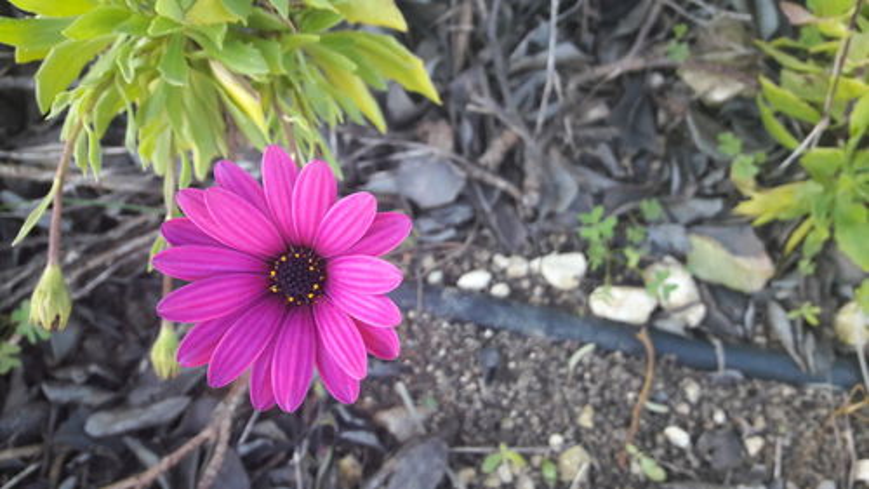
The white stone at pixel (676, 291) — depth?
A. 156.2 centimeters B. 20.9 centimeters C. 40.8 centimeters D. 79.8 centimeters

C

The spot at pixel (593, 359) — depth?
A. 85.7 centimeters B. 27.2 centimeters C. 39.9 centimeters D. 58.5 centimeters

C

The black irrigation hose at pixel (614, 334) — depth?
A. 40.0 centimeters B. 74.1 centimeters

A

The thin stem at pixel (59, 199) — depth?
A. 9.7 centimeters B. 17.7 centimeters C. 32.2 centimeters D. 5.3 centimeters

C

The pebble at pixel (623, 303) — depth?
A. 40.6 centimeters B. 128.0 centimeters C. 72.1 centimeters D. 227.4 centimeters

A

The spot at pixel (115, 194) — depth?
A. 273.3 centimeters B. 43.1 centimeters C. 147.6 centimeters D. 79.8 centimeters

B

